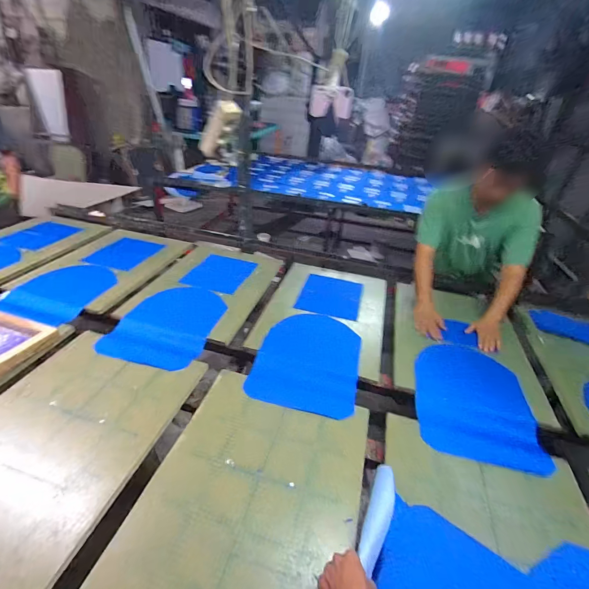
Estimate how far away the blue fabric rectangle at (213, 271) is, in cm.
146.9
